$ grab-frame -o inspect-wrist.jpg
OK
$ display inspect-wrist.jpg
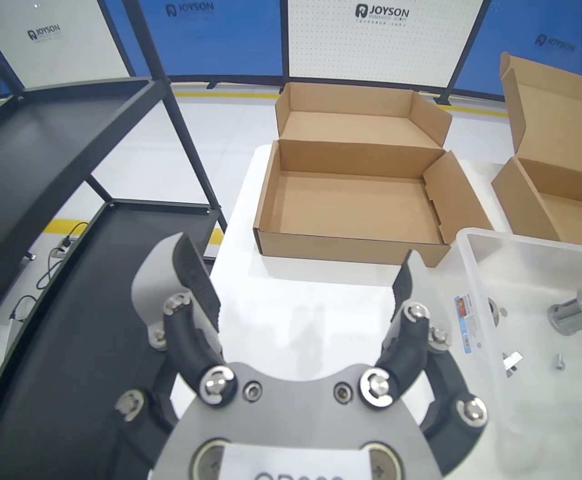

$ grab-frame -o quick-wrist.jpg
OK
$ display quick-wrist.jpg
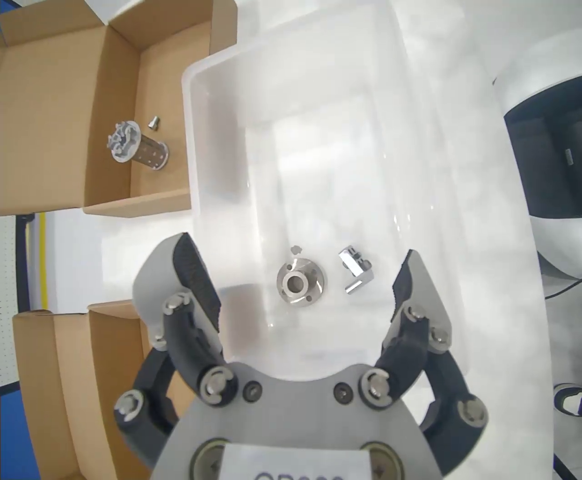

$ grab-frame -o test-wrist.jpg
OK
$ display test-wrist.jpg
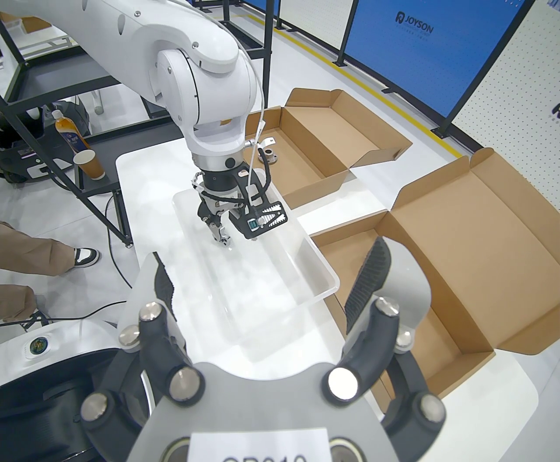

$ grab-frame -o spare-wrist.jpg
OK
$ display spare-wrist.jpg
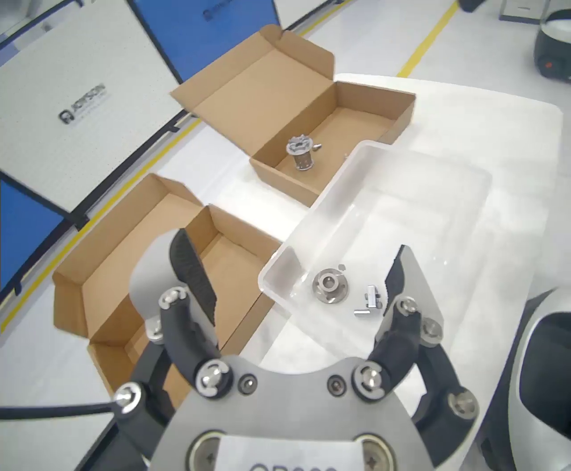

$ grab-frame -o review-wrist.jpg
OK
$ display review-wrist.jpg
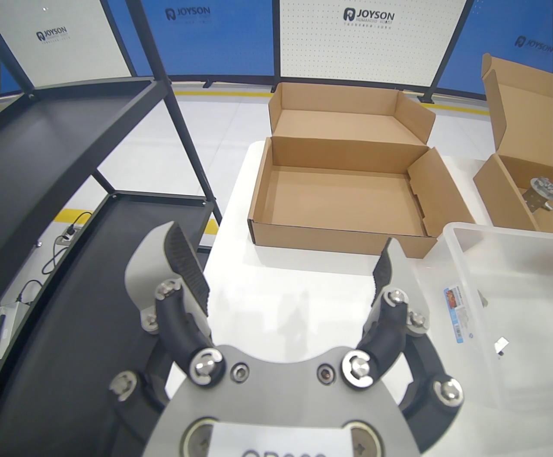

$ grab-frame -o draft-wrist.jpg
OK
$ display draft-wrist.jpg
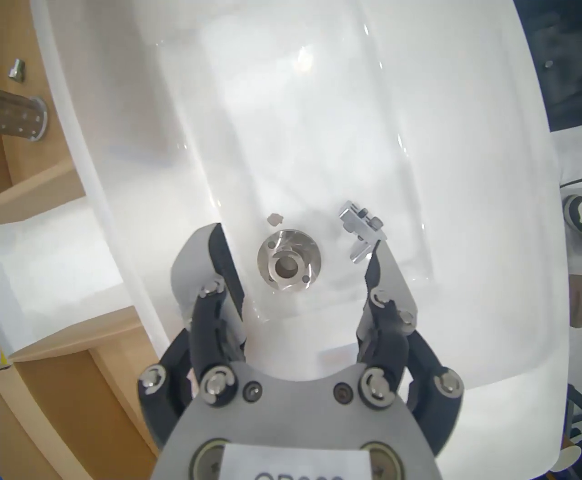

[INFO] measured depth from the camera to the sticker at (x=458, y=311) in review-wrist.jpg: 215 mm.
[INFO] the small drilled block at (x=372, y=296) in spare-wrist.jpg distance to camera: 318 mm.
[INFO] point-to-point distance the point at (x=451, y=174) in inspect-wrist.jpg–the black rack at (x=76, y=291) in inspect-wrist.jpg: 893 mm.
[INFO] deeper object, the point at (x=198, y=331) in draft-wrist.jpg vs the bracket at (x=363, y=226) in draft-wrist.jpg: The bracket at (x=363, y=226) in draft-wrist.jpg.
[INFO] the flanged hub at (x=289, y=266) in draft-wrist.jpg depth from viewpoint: 189 mm.
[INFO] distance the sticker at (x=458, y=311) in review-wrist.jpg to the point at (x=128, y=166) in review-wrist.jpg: 1729 mm.
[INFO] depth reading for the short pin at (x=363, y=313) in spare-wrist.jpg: 313 mm.
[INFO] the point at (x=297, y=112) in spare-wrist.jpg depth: 496 mm.
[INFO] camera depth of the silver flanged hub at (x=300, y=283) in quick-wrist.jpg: 250 mm.
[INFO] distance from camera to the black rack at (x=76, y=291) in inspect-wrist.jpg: 545 mm.
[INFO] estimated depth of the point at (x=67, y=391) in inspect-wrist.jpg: 410 mm.
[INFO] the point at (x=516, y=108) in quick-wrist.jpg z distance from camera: 196 mm.
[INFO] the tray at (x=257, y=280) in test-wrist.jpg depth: 424 mm.
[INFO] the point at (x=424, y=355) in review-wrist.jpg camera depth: 72 mm.
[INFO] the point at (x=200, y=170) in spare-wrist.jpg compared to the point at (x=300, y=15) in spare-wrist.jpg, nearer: The point at (x=200, y=170) in spare-wrist.jpg.
